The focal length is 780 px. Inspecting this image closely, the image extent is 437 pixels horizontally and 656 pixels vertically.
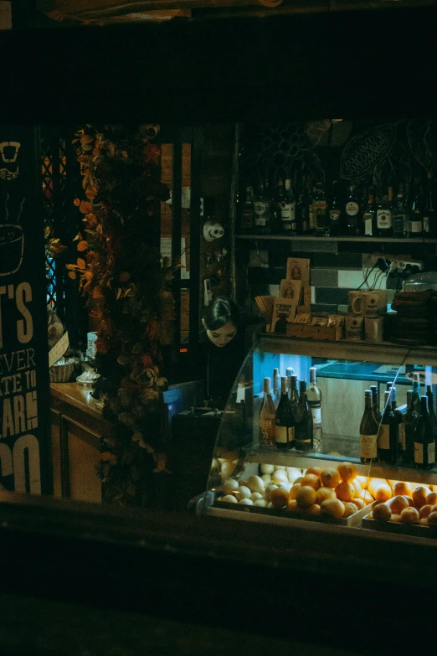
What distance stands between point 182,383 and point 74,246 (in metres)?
1.94

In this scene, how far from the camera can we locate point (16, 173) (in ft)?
10.5

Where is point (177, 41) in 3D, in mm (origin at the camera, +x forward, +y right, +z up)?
(1767, -92, 648)

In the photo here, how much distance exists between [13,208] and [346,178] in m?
3.08

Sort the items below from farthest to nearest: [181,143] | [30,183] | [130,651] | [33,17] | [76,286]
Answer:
[76,286] > [181,143] > [33,17] > [30,183] > [130,651]

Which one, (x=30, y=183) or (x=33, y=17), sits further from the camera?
(x=33, y=17)

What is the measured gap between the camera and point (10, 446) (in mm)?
3205

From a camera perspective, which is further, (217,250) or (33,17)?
(217,250)

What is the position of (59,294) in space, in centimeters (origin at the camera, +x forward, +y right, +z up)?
(613, -124, 26)

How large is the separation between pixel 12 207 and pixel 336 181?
3.05 metres

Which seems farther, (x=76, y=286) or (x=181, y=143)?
(x=76, y=286)

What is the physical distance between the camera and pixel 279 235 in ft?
18.1

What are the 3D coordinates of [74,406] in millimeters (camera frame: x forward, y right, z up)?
(4980, -915, -502)

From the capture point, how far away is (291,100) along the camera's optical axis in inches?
67.4

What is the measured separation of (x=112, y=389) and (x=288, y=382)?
3.78 ft

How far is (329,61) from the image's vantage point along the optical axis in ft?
5.46

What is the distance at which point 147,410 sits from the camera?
14.5ft

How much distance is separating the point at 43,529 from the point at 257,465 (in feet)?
6.64

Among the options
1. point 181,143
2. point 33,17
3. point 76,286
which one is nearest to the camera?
point 33,17

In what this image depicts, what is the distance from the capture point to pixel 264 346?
12.2 feet

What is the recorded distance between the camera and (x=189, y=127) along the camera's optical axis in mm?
5004

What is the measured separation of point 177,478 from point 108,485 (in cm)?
40

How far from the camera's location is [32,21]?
4168 mm
